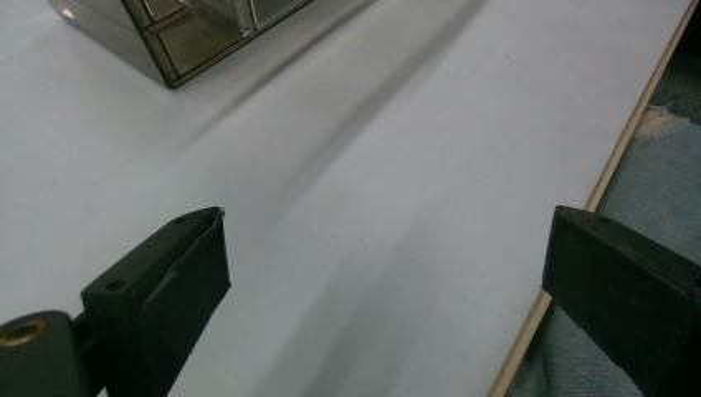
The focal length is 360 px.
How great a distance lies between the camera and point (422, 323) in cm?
14.3

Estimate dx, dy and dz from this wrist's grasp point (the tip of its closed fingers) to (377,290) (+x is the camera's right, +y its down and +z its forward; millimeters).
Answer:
(2, 31, 37)

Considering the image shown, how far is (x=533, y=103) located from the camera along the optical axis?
208 millimetres

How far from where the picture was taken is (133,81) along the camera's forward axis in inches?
8.69

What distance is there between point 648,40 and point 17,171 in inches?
15.25

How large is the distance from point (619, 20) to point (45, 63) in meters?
0.39

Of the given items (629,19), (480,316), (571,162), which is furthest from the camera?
(629,19)

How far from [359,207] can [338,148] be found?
1.51 inches

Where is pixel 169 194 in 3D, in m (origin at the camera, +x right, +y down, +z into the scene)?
(-0.090, -0.002, 0.177)

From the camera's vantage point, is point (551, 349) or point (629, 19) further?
point (629, 19)

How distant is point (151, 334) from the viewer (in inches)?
2.43

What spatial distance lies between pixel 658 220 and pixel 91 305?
31.5 cm

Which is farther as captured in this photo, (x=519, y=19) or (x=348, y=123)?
(x=519, y=19)

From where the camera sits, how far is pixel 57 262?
0.518ft

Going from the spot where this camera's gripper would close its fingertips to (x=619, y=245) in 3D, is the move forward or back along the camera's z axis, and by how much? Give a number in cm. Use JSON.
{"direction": "back", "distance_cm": 4.1}

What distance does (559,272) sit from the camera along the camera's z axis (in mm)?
89

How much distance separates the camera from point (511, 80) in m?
0.22

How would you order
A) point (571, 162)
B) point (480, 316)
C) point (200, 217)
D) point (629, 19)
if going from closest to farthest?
1. point (200, 217)
2. point (480, 316)
3. point (571, 162)
4. point (629, 19)

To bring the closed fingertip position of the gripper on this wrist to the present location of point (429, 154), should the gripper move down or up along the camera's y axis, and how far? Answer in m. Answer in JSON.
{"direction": "up", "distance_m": 0.031}

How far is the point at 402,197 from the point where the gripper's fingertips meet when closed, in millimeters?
63

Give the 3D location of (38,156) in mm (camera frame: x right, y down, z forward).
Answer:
(-167, -23, 190)

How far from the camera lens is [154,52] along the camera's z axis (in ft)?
0.64

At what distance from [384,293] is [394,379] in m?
0.03

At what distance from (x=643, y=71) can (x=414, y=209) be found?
0.18 metres

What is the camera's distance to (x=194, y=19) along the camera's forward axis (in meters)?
0.20

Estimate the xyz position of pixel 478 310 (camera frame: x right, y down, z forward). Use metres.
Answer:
(0.052, 0.045, 0.146)

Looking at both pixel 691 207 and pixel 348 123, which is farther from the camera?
pixel 691 207
